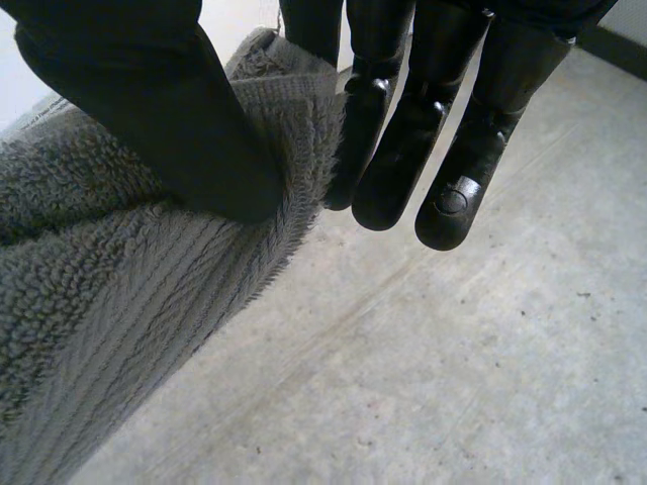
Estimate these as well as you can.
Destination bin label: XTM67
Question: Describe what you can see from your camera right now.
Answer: My black, jointed fingers reach in from the top of the view, with a grey, towel-like cloth pinched between the thumb and a finger on the left. Below is a pale grey, speckled floor that looks like concrete, with a few small dark marks. Some white surfaces show along the top edge.

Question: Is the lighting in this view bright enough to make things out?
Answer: Yes, it's bright enough.

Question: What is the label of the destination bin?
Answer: XTM67

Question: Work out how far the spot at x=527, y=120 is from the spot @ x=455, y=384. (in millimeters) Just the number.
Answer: 705

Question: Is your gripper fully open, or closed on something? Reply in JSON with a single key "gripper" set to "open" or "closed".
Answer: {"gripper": "closed"}

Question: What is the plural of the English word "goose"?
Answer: Geese

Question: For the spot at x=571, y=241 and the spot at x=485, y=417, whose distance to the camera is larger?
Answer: spot at x=571, y=241

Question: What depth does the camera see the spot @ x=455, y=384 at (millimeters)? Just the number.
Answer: 700

